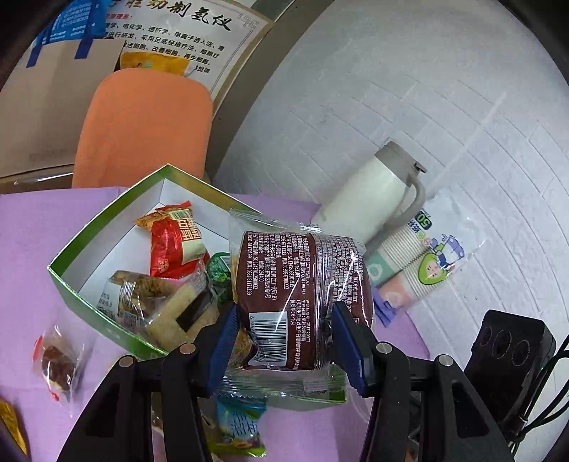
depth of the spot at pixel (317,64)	551 millimetres
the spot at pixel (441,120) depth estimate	337 millimetres
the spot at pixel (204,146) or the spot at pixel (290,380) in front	the spot at pixel (290,380)
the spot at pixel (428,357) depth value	395 millimetres
